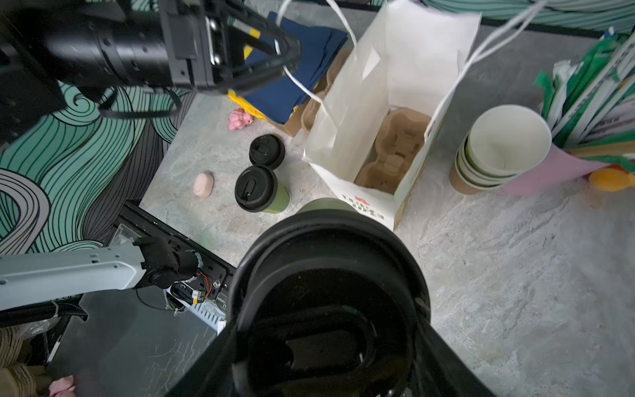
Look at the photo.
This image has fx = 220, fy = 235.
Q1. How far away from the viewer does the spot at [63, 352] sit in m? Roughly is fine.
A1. 0.59 m

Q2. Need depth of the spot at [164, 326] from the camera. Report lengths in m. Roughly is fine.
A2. 0.53 m

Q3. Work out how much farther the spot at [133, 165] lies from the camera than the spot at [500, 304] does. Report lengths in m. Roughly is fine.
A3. 0.26 m

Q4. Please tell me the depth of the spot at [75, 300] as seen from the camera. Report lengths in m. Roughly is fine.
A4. 0.62 m

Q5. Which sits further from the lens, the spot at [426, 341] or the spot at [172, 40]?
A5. the spot at [172, 40]

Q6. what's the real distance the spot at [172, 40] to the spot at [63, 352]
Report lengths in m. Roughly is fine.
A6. 0.87 m

